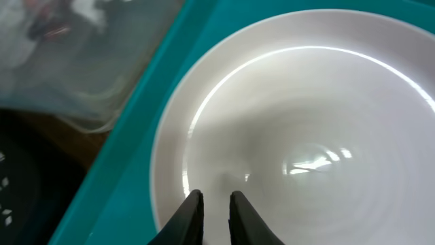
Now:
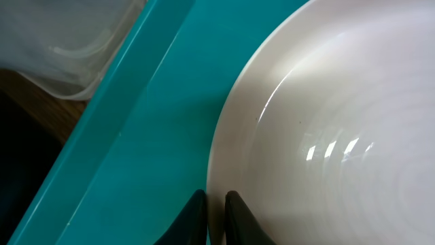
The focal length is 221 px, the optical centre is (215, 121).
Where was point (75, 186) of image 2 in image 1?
[97, 203]
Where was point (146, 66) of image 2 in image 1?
[153, 105]
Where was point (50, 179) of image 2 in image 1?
[78, 197]
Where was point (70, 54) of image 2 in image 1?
[92, 97]
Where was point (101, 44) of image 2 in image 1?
[117, 89]
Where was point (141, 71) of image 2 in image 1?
[149, 110]
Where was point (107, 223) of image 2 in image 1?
[123, 233]
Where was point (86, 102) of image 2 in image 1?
[105, 135]
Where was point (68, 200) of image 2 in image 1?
[91, 215]
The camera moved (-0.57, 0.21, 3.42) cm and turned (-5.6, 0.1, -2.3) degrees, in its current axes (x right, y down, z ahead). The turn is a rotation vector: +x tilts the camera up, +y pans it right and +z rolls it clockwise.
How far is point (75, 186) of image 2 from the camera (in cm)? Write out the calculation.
Match in image 1: (97, 203)
Lens distortion: small
With the camera's turn undone = (97, 203) rotated by (5.6, -0.1, 2.3) degrees = (97, 175)
Parallax in x = 97 − 75 = 22 px
Pixels from centre = 97 − 215 = -118 px
Depth = (focal length × move right − pixels from centre × move ahead) ÷ parallax = (221 × (-0.57) − (-118) × 3.42) ÷ 22 = (-125.97 − (-403.56)) ÷ 22 = 277.59 ÷ 22 = 12.6 cm
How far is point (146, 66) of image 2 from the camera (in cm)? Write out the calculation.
Match in image 1: (153, 105)
Lens distortion: small
With the camera's turn undone = (153, 105) rotated by (5.6, -0.1, 2.3) degrees = (153, 81)
Parallax in y = 81 − 66 = 15 px
Pixels from centre = 81 − 121 = -40 px
Depth = (focal length × move down − pixels from centre × move ahead) ÷ parallax = (221 × 0.21 − (-40) × 3.42) ÷ 15 = (46.41 − (-136.8)) ÷ 15 = 183.21 ÷ 15 = 12.2 cm
